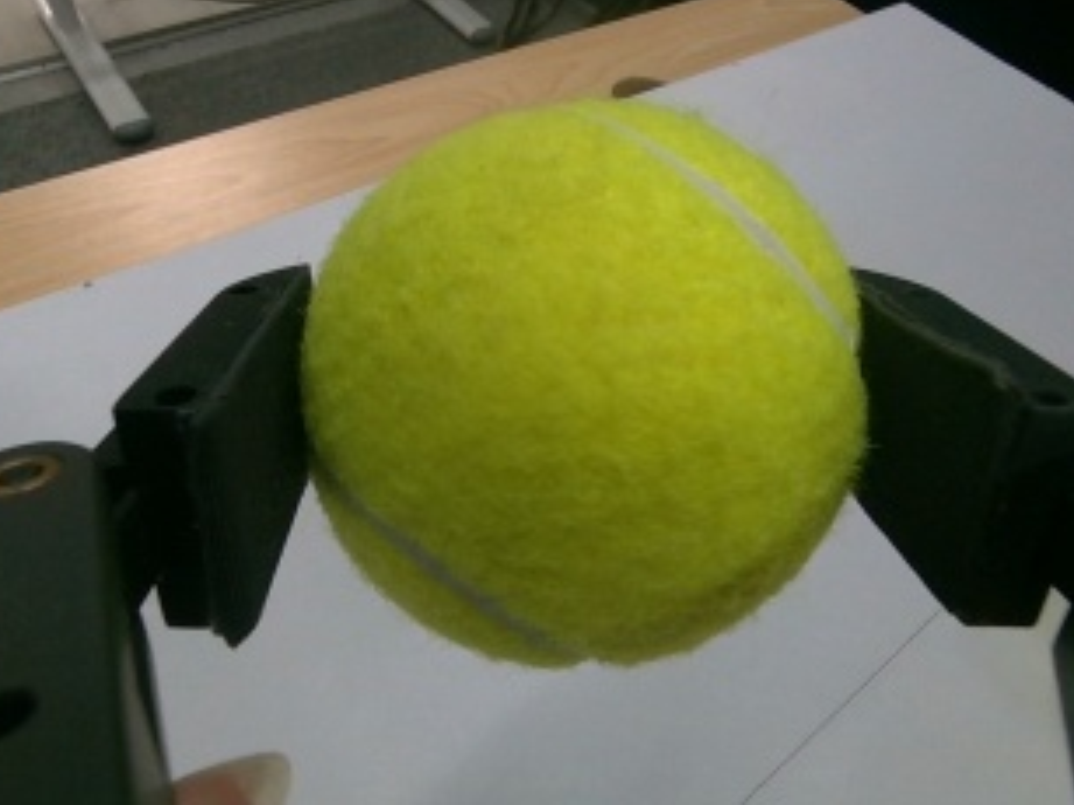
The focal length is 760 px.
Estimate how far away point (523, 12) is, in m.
1.962
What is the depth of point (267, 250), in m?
0.345
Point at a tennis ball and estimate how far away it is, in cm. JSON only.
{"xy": [585, 397], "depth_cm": 7.6}
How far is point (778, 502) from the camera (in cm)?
8.1
